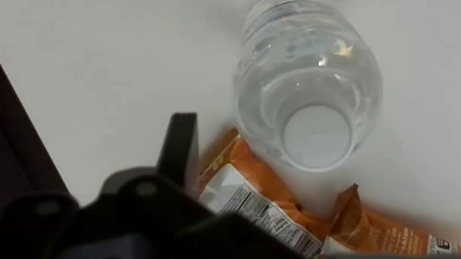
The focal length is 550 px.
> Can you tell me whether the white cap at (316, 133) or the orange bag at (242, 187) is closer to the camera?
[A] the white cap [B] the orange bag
A
